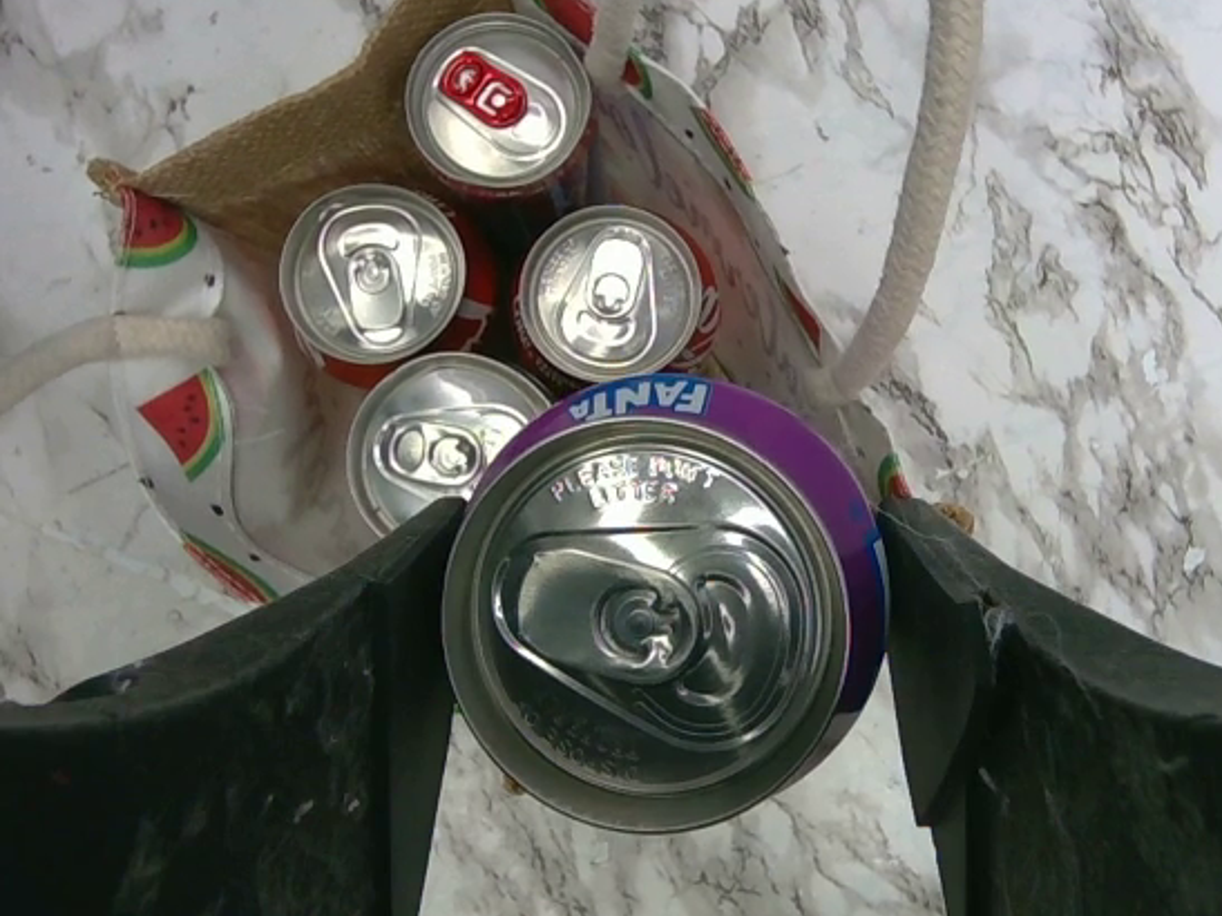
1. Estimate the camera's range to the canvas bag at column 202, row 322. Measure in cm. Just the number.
24
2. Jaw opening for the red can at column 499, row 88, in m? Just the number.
0.05
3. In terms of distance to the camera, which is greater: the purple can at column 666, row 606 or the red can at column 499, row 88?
red can
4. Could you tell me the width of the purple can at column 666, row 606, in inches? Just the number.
2
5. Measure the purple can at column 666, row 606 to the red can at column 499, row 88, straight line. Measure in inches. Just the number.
7
